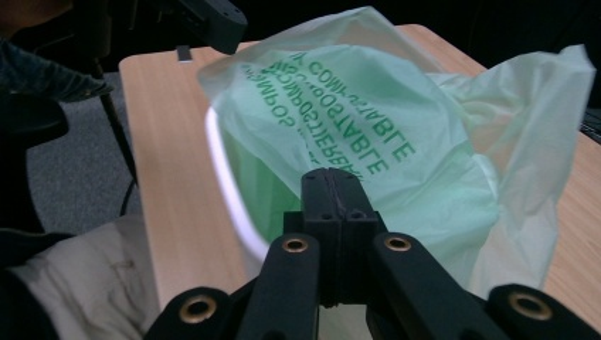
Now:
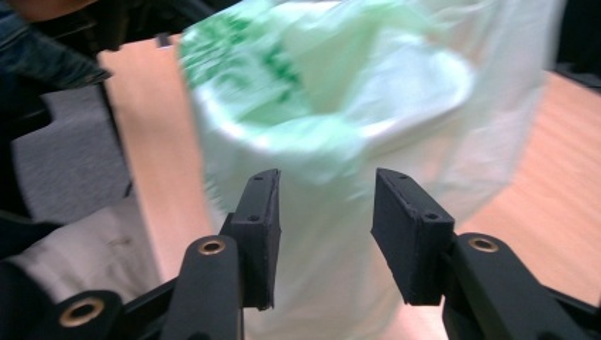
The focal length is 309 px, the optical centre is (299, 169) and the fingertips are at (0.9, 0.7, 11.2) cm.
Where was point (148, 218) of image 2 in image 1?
[153, 254]
